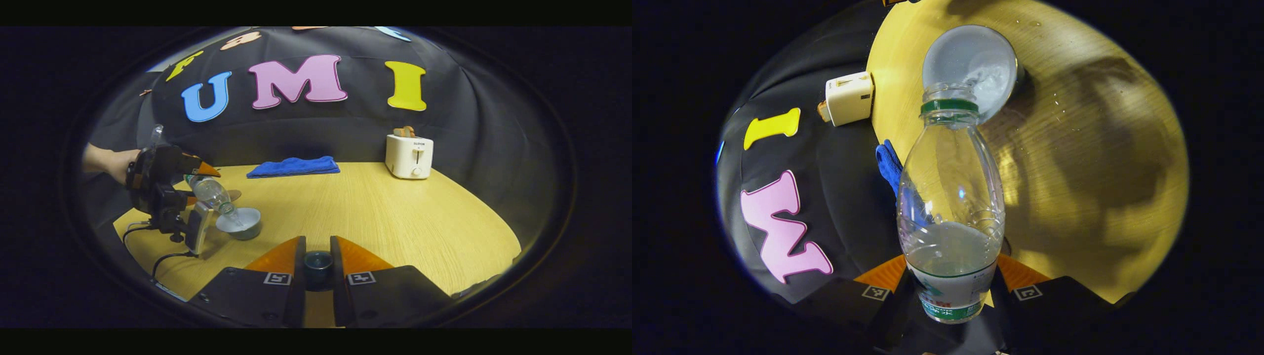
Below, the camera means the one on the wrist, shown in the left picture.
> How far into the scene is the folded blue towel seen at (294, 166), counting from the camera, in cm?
59.5
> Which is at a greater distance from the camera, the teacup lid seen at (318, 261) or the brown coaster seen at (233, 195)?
brown coaster
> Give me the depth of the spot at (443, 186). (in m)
0.382
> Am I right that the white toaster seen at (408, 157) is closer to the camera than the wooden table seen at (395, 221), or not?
no
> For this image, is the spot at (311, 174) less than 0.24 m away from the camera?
no
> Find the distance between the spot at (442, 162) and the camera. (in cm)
57.4
